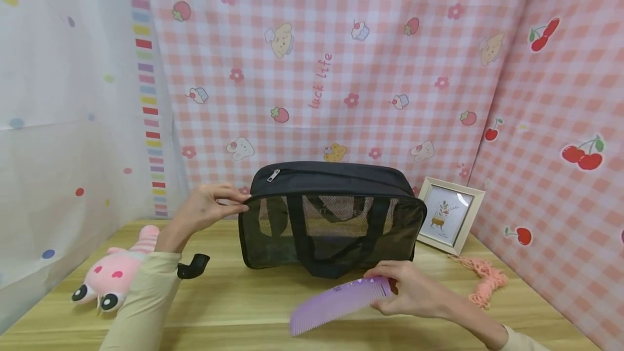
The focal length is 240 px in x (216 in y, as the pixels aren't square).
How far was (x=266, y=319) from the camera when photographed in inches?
17.66

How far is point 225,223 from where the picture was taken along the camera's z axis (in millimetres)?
733

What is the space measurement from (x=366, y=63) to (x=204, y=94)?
1.304 ft

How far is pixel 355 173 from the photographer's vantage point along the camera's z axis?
1.567 ft

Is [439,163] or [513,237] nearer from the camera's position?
[513,237]

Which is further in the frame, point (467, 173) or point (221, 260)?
point (467, 173)

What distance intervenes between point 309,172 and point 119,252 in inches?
17.56

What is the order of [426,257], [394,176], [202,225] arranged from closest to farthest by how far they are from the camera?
[202,225] → [394,176] → [426,257]

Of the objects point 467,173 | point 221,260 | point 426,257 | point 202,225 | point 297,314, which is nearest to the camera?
point 202,225

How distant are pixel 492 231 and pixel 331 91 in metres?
0.586

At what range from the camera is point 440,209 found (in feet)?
2.145

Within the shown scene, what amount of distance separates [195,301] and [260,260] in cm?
14.6

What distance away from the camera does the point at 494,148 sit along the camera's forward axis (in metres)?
0.657

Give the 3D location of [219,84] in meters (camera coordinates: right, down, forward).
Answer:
(-0.225, -0.241, 0.580)

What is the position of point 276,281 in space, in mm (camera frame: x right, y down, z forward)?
(-84, 263, 545)

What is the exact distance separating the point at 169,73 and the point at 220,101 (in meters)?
0.124

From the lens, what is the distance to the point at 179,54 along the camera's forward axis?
1.785 ft

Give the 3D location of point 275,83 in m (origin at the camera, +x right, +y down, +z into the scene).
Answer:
(-0.095, -0.248, 0.590)

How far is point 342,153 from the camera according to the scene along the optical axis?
69.4 centimetres

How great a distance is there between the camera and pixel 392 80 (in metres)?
0.615

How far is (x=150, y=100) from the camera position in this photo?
59.4 cm

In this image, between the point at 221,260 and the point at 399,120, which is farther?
the point at 399,120

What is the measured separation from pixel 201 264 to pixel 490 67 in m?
0.803
